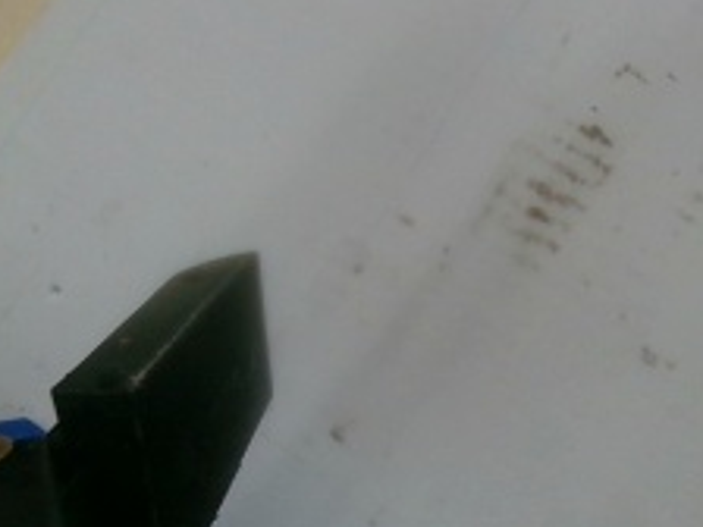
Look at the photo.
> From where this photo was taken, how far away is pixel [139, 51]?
Roughly 351 mm from the viewpoint.
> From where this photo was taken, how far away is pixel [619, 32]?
Roughly 301 mm from the viewpoint.
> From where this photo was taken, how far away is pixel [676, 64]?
Roughly 294 mm from the viewpoint.
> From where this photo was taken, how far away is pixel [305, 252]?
Roughly 323 mm from the viewpoint.
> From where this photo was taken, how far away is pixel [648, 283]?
Roughly 288 mm from the viewpoint.
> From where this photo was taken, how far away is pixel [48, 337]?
Roughly 347 mm from the viewpoint.
